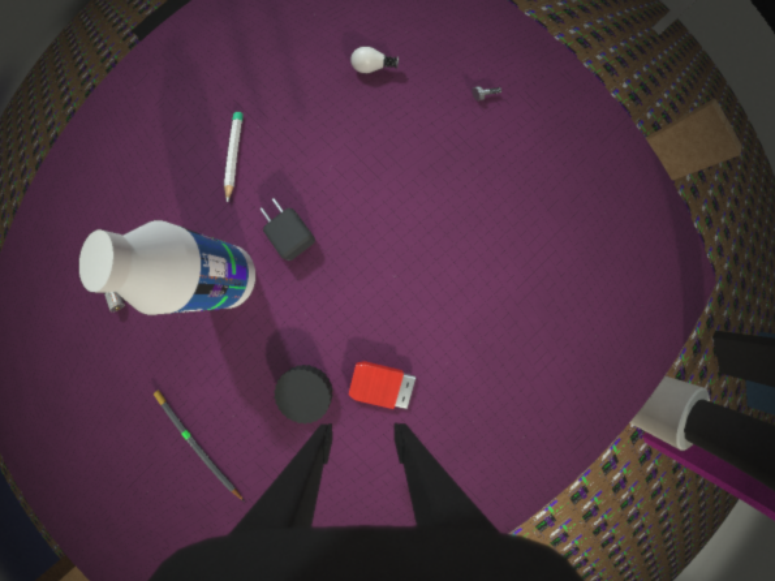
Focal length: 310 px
The charger at (288, 233) within 0.3m of the fingers' ends?
=> Yes
What's the distance between the gripper's fingertips and the plug at (380, 386)? (in m) Answer in a sentence.
=> I'd put it at 0.105m.
Operator question: how far should I jog the arm left/right and up/down to center on the pencil at (196, 444)? (in m) Answer in a sentence.
=> The offset is 0.170m left and 0.081m down.
In this camera frame, is the bulb above or below where the gripper is pointing, i.e. should it move up or down? Tell me briefly.
=> Up, in the camera frame.
How should I move, left or right, to get my gripper in line with the bolt? Answer in a sentence.
=> The answer is right.
Give me the side offset to the bottle, measured from the fingertips. (in m) Answer in a sentence.
=> It comes to 0.105m left.
How do I get my jaws over to the spot at pixel (306, 129)? Need all three directions. (in m) Tell me briefly.
=> 0.052m left, 0.222m up and 0.114m forward in the hand's frame.
